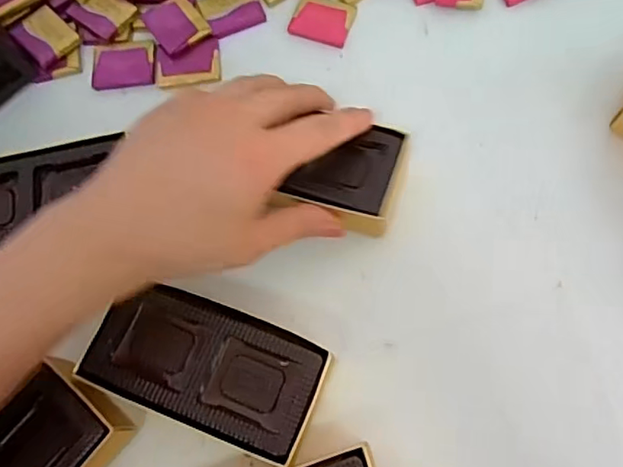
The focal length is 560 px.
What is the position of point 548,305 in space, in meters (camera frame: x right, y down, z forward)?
(0.130, 0.040, 0.302)

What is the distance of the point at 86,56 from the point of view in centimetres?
38.2

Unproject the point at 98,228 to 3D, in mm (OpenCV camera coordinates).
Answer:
(-91, -3, 255)

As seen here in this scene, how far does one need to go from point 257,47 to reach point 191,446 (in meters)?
0.240

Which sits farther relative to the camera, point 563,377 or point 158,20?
point 158,20

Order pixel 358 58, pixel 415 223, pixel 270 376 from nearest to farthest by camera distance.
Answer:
pixel 270 376, pixel 415 223, pixel 358 58

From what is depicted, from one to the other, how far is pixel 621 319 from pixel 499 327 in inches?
2.59

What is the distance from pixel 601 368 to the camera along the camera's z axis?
0.289 meters

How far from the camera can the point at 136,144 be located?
0.892 feet

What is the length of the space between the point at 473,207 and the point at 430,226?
28mm

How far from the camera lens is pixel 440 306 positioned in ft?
1.015

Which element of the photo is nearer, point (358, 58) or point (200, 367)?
point (200, 367)

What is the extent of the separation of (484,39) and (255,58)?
0.151 metres

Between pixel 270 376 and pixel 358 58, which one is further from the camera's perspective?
pixel 358 58

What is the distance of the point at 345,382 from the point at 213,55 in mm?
222

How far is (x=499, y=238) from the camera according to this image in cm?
31.5

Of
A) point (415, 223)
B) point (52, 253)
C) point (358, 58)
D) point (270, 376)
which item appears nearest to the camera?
point (52, 253)

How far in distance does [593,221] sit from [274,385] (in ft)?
0.655

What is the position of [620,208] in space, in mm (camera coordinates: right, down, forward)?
(181, -14, 313)

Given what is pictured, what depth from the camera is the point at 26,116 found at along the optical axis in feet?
1.239

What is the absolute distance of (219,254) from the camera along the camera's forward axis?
27.0 cm

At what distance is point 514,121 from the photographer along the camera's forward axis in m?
0.337

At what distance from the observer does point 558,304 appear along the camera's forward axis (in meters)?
0.301
